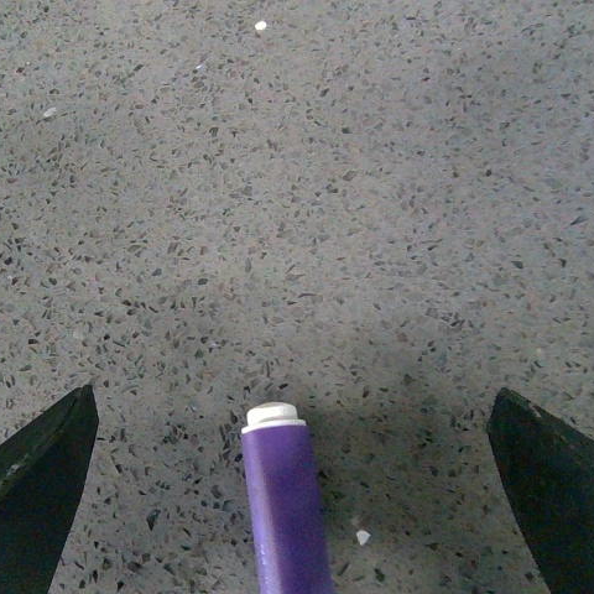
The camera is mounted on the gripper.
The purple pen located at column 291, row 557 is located 3.1 cm from the end effector's fingertips.
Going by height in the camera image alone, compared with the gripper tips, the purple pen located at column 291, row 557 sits lower.
